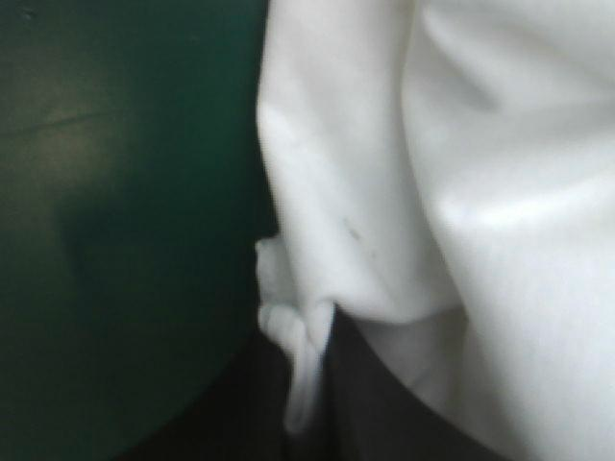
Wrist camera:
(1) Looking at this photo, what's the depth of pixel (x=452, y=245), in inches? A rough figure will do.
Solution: Approx. 4 in.
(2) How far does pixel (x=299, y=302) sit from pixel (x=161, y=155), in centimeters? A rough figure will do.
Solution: Approx. 4 cm.
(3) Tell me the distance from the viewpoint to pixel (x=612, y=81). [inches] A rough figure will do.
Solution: Approx. 4 in.
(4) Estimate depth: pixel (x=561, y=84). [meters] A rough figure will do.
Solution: Approx. 0.10 m.
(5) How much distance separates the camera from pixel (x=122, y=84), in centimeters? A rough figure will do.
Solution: Approx. 10 cm.
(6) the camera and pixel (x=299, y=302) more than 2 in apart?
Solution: Yes.
